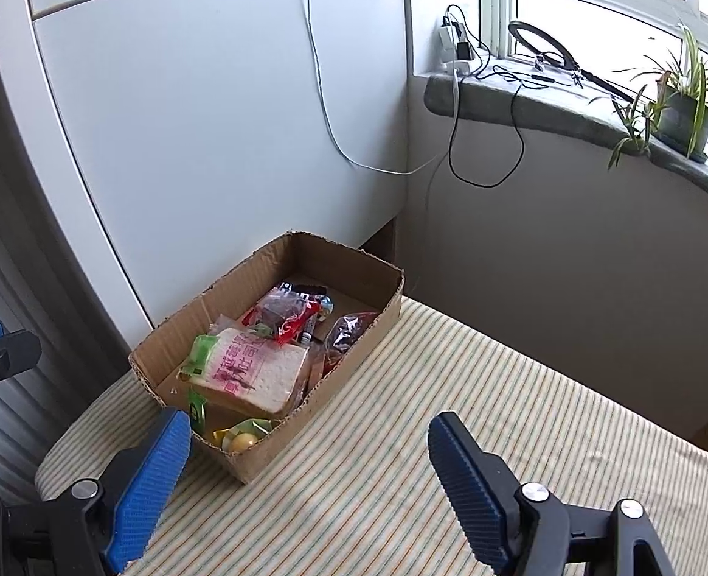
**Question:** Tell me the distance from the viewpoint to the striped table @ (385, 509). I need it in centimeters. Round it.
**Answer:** 27

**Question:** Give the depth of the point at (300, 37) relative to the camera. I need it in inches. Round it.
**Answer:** 16

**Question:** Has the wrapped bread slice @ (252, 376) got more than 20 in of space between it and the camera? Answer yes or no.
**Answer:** no

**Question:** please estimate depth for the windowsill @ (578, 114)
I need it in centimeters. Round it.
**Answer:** 51

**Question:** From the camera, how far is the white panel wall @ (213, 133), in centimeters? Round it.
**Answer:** 37

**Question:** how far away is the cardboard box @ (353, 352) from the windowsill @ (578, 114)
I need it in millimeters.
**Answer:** 561

